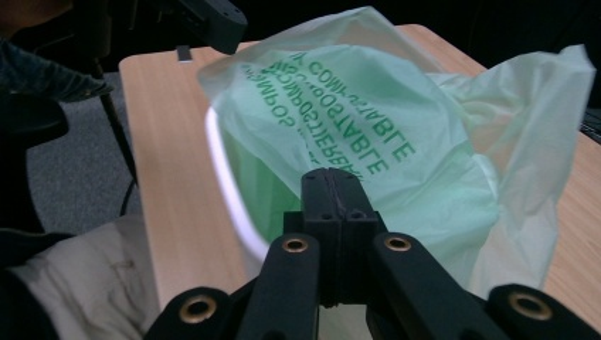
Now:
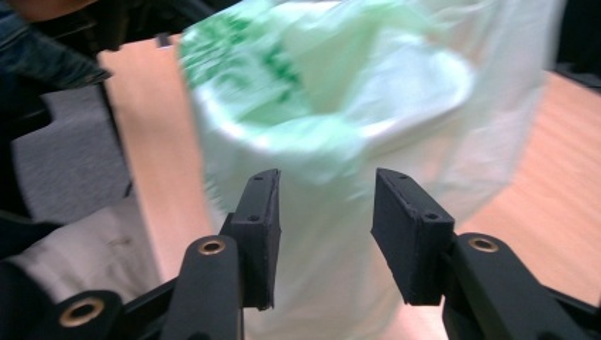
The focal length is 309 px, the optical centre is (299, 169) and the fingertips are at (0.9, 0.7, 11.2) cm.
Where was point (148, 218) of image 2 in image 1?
[153, 254]
